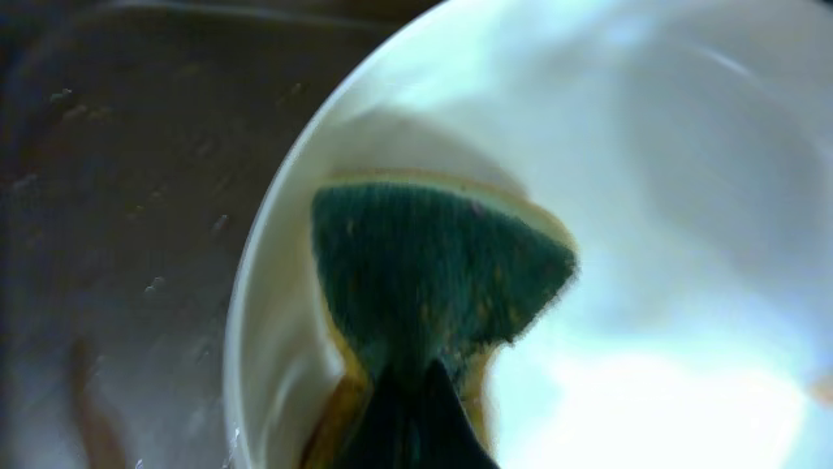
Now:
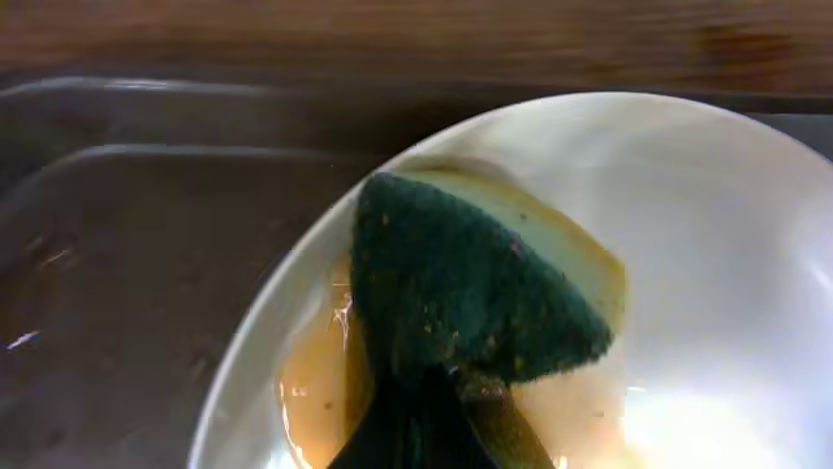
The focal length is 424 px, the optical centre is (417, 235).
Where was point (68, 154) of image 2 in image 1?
out of view
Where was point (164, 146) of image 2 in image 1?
out of view
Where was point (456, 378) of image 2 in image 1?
on the gripper
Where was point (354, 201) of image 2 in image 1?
moved
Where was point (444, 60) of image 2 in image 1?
out of view
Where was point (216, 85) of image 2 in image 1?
out of view
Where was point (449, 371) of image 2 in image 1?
on the gripper
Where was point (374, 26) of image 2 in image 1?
out of view
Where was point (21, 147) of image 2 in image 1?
out of view
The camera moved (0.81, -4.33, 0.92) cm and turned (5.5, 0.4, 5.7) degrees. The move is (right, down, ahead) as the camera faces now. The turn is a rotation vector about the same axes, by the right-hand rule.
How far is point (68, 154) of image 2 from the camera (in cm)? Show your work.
In image 1: out of view, so can't triangulate
Depth by eye ≈ 10.2 cm
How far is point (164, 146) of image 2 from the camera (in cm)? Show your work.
In image 1: out of view, so can't triangulate
Depth by eye ≈ 10.5 cm
